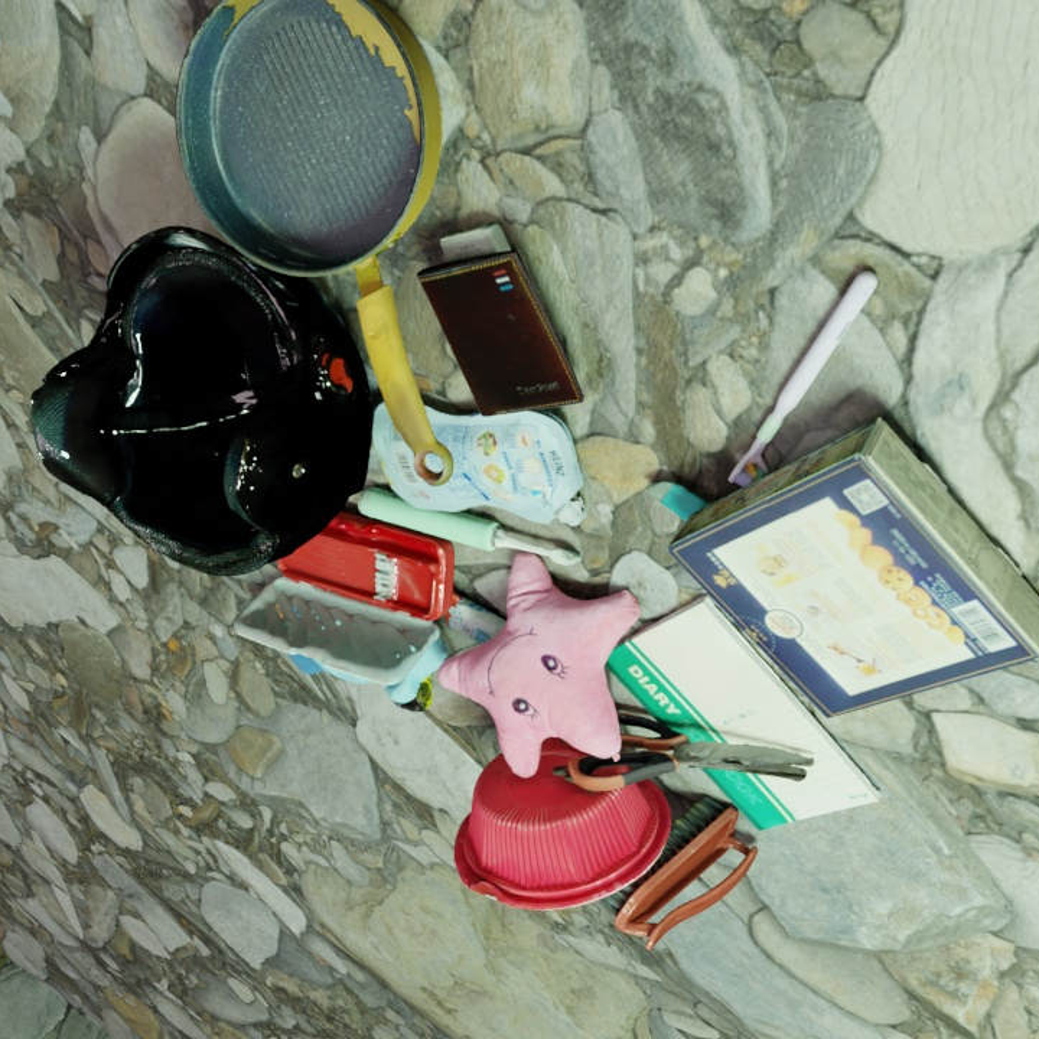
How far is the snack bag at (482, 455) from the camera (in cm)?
106.0
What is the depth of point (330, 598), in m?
1.179
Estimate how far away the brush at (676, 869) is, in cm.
113.2
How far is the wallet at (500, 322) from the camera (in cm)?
94.3
